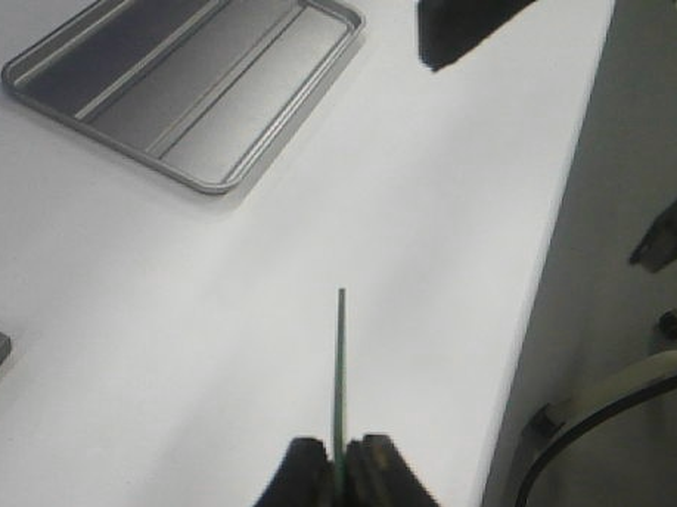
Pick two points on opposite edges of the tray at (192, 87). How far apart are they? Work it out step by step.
Physical size ≈ 18.4 cm
Edges: (15, 96), (316, 96)
Size in pixels = 316 − 15 = 301 px
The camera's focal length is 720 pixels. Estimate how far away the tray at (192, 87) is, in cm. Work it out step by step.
Distance from the camera = focal length × physical size ÷ size in pixels = 720 × 18.4 ÷ 301 = 44.0 cm
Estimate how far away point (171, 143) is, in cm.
41.9
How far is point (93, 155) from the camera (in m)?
0.400
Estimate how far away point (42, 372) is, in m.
0.317
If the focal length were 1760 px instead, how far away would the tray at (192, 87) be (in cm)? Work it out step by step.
Distance from the camera = focal length × physical size ÷ size in pixels = 1760 × 18.4 ÷ 301 = 107.6 cm
